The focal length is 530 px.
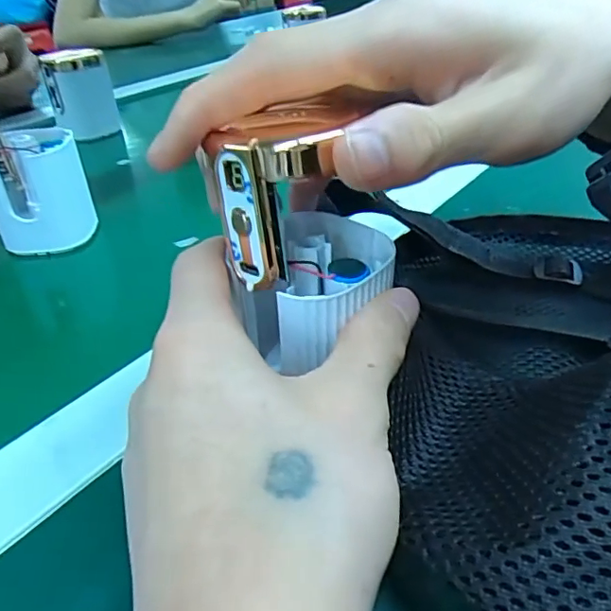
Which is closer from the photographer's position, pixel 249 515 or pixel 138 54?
pixel 249 515

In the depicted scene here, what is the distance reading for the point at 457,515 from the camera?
0.477ft

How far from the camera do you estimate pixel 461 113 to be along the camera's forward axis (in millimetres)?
155

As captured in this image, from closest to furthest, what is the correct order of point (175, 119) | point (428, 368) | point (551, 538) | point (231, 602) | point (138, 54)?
point (231, 602) → point (551, 538) → point (175, 119) → point (428, 368) → point (138, 54)

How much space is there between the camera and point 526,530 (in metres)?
0.128

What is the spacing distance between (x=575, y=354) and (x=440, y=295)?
0.063 meters

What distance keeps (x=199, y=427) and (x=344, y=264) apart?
8.4 cm

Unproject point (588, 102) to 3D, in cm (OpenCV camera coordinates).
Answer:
(9.0, -6.5, 16.9)

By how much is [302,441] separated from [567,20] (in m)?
0.149

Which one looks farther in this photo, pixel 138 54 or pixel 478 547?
pixel 138 54

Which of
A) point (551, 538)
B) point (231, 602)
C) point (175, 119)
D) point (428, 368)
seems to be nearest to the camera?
point (231, 602)

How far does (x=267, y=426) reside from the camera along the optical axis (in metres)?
0.122

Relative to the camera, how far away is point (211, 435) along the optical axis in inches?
4.76

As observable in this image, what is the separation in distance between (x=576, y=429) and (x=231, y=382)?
109mm

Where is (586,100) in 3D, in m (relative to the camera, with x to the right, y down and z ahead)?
(0.089, -0.065, 0.168)

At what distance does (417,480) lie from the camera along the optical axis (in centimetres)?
16.5

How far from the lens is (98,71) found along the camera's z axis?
498 millimetres

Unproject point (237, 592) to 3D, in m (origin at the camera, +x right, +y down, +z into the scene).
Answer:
(-0.012, 0.053, 0.098)

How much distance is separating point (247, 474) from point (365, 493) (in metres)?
0.026

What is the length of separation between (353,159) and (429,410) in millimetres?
100

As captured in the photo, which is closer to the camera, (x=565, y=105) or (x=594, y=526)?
(x=594, y=526)

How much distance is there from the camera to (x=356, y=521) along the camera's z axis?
11.1cm

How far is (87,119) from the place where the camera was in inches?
20.14
